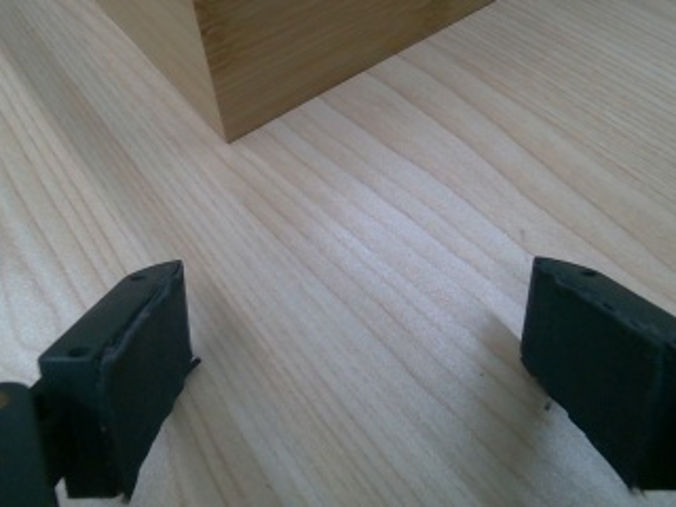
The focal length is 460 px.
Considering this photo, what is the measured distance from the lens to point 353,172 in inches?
5.02

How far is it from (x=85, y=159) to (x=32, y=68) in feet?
0.155

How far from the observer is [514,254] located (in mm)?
116

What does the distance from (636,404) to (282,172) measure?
0.094 meters

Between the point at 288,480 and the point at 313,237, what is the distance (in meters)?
0.056

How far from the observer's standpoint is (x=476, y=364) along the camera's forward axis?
0.335ft

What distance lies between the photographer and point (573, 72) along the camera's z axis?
0.496ft

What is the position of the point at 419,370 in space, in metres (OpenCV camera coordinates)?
(0.018, 0.026, 0.101)

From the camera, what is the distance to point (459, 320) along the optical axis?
0.107 meters

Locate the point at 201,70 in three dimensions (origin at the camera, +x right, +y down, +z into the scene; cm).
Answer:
(-3.4, -4.6, 11.3)

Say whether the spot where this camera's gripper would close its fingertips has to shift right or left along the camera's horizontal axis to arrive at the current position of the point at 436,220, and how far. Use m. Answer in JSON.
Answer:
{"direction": "right", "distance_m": 0.022}

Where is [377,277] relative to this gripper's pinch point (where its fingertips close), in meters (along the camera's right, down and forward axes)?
(0.006, -0.003, -0.001)

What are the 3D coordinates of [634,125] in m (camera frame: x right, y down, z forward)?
(0.088, -0.038, 0.140)

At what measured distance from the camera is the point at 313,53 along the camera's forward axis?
128 millimetres

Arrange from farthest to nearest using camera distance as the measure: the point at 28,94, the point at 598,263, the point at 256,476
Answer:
the point at 28,94 > the point at 598,263 > the point at 256,476

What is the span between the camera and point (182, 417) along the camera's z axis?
0.307 ft

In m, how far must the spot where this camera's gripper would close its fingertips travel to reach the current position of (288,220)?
0.025

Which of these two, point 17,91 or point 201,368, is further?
point 17,91

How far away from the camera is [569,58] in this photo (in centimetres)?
15.5

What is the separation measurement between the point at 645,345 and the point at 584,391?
0.051 feet

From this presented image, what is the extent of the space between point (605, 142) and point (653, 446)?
9.9cm

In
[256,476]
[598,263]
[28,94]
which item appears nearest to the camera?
[256,476]

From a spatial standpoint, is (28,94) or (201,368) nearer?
(201,368)

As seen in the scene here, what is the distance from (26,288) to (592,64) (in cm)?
18.0

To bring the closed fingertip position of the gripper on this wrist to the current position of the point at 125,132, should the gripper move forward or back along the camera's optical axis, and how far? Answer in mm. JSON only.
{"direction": "forward", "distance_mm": 19}

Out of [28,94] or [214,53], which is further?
[28,94]

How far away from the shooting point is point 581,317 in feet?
0.249
